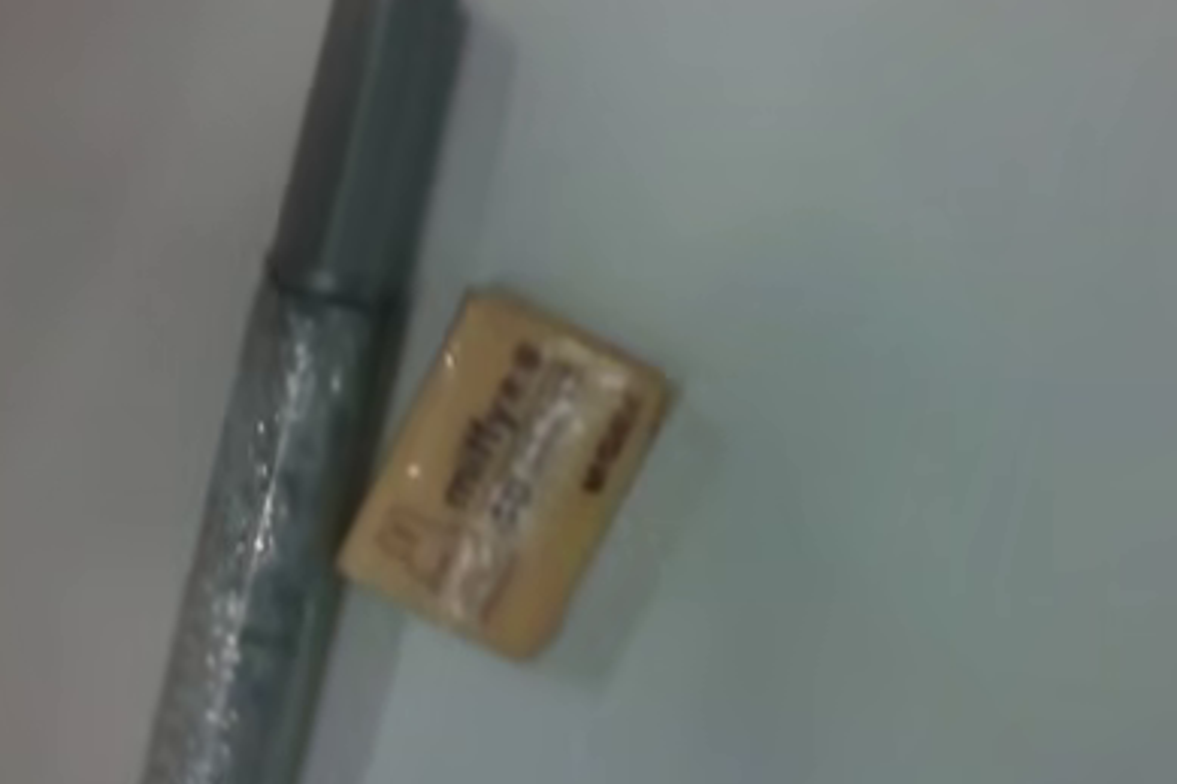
A gripper closing on the tan eraser needs an opening of about 23 millimeters.
The distance between the lens and the tan eraser is 180 millimeters.
Physically, the tan eraser is about 32 millimeters in length.
The real-world distance between the grey glitter glue stick near (255, 706) and the tan eraser near (503, 467) is approximately 36 millimeters.
